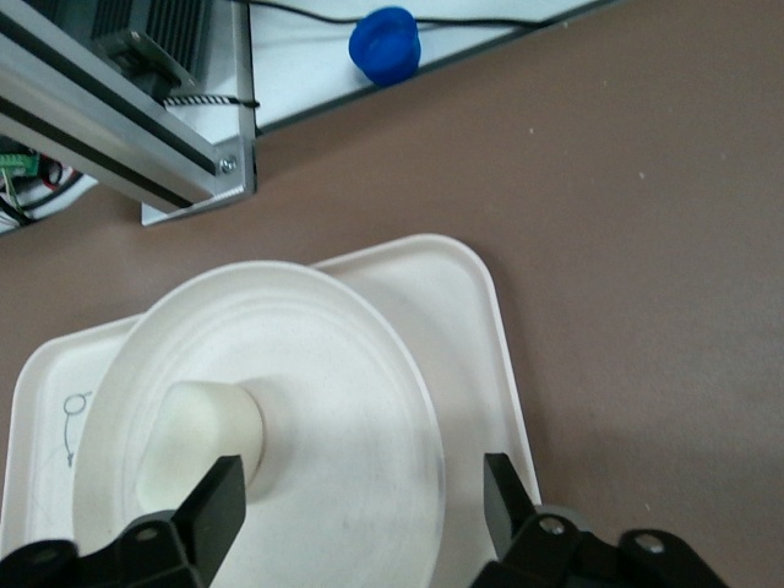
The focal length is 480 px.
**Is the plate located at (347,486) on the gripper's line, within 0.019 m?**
No

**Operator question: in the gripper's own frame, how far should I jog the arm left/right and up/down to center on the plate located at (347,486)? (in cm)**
The in-plane displacement from the gripper axis to the plate located at (347,486) amounts to 1.1 cm left and 3.5 cm down.

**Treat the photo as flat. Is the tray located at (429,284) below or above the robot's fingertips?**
In the photo, the tray located at (429,284) is above the robot's fingertips.

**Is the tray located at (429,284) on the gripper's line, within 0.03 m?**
No

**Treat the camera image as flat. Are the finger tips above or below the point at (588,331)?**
In the camera image, the finger tips are below the point at (588,331).

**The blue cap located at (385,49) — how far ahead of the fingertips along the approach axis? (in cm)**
Roughly 13.7 cm.

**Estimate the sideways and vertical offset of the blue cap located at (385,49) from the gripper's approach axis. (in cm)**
Move the gripper 0.6 cm right and 19.0 cm up.

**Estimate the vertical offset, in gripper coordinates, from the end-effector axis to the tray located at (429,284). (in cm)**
The up/down move of the end effector in its own frame that lines it up with the tray located at (429,284) is 5.7 cm up.

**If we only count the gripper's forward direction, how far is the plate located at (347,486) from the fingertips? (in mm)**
52 mm or so.

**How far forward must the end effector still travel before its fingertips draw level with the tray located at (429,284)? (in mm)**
The tray located at (429,284): 74 mm.

